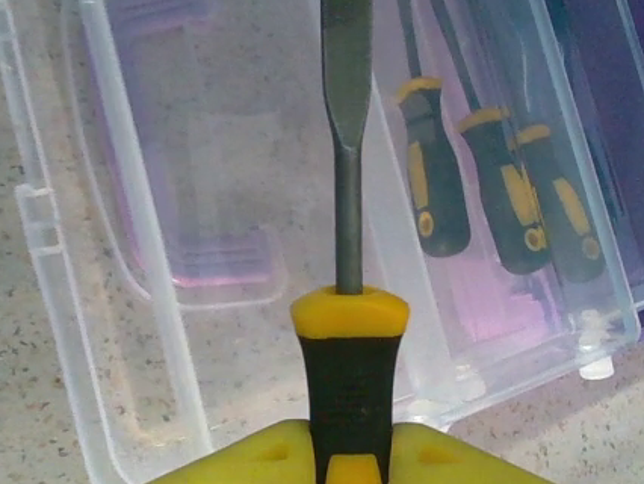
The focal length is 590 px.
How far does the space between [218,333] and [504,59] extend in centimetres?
15.7

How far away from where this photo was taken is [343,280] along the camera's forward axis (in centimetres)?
8.6

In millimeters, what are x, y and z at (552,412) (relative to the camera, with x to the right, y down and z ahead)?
(121, 89, 303)

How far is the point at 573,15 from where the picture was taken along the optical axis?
0.32 metres

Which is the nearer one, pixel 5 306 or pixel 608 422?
pixel 5 306

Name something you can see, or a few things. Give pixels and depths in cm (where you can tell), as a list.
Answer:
- purple carrying handle (179,129): 25.4 cm
- clear lid (164,61)

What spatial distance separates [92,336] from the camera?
228 mm

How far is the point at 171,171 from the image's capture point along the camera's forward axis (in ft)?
0.82

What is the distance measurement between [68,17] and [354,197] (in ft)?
0.69

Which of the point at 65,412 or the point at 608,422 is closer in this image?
the point at 65,412

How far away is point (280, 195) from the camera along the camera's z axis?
26.6cm

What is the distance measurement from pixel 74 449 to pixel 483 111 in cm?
19.5

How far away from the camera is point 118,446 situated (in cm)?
22.5

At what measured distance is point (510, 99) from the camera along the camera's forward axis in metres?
0.22

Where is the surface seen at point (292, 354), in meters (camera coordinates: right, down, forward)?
(-0.013, 0.049, 0.257)

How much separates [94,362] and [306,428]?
0.16 metres

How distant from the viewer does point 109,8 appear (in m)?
0.25
